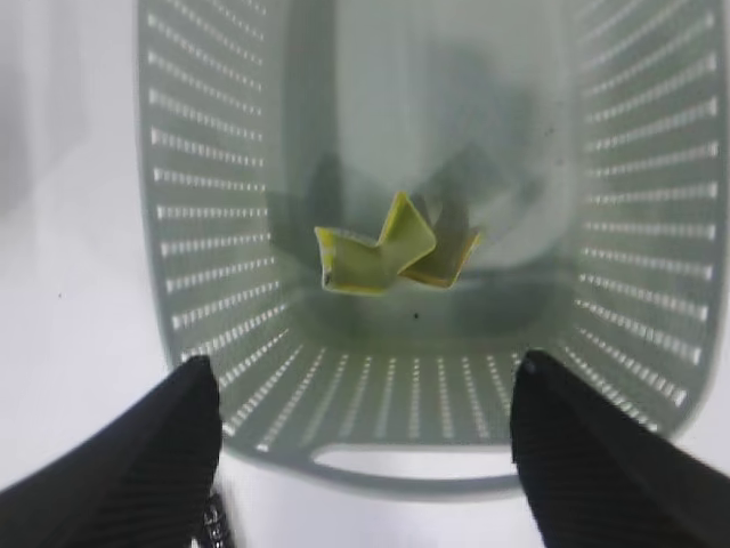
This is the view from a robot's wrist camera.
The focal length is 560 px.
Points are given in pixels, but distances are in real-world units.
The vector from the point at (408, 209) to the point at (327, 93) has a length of 72 mm.
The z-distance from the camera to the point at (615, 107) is 198 mm.
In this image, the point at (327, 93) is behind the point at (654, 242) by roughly 66 mm.
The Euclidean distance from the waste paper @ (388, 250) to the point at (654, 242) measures 86 mm.
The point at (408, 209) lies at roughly 201 mm from the camera.
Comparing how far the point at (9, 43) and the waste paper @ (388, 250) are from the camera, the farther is the point at (9, 43).
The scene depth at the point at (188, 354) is 171 mm.
